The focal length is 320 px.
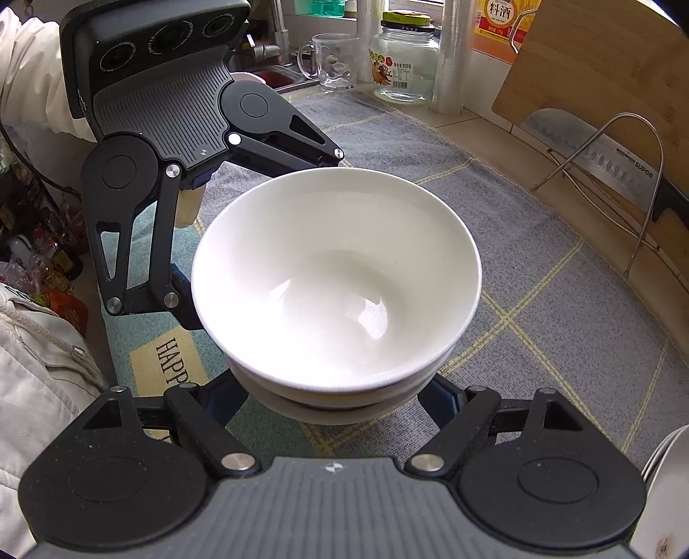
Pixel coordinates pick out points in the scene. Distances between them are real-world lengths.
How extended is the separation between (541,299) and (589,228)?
14.8 cm

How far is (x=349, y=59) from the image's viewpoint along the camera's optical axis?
0.406m

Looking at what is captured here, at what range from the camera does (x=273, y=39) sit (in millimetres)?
536

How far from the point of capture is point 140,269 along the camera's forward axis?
9.50 inches

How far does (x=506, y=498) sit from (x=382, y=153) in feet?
1.093

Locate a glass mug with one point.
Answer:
[331,59]

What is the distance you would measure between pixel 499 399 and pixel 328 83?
0.527 metres

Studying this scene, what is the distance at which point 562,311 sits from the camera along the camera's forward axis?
21.0cm

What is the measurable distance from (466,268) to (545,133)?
28.9 centimetres

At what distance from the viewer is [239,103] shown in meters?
0.150

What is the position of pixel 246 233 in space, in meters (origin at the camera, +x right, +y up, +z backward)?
(-0.036, 0.026, -0.130)

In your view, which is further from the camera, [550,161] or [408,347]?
[550,161]

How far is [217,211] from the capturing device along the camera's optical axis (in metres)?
0.277

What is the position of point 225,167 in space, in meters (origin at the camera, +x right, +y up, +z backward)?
(-0.114, 0.135, -0.307)

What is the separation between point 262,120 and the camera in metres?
0.157

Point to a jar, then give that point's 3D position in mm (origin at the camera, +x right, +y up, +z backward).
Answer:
[405, 59], at (103, 335, -358)

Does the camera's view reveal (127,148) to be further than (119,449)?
Yes

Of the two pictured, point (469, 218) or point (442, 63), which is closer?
point (469, 218)

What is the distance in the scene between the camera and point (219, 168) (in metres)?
0.307
